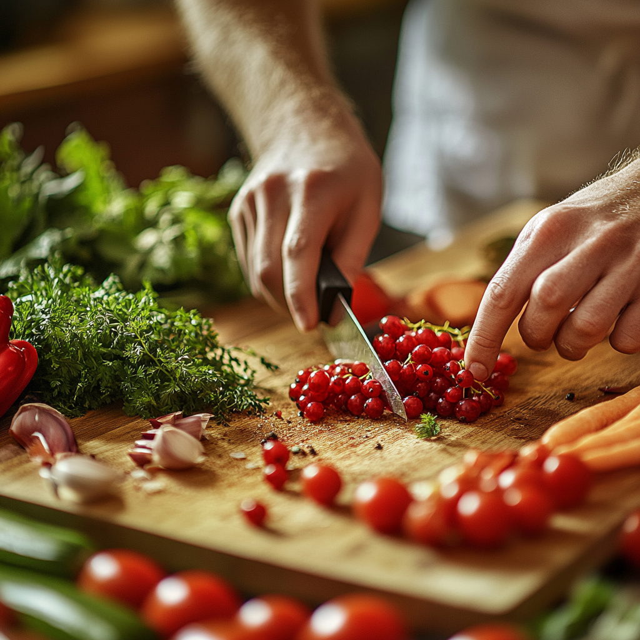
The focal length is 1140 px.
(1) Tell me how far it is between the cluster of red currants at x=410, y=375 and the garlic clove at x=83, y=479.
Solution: ~17.9 cm
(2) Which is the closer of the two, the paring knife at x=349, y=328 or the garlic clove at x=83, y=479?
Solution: the garlic clove
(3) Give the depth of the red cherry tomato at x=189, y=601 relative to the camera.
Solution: ~43.6 cm
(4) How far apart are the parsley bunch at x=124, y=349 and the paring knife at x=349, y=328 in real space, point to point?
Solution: ~12.4 cm
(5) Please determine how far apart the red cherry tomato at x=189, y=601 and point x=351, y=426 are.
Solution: ~17.2 cm
